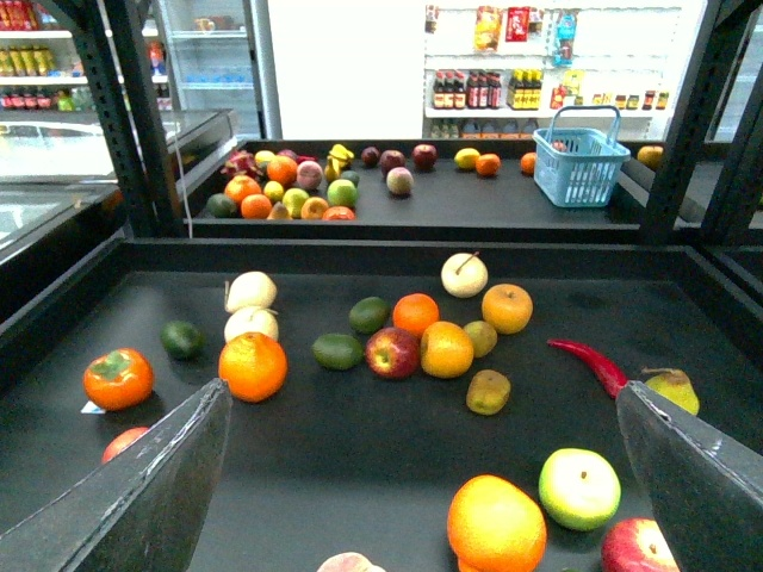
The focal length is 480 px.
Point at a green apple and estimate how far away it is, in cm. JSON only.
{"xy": [578, 485], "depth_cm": 51.4}
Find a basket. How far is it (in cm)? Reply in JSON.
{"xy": [578, 175], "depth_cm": 142.2}
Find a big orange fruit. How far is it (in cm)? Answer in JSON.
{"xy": [496, 524], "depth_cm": 45.2}
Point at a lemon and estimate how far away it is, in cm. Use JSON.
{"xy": [467, 157], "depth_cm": 183.7}
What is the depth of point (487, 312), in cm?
86.3
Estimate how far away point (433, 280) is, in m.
1.03
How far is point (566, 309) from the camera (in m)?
0.93
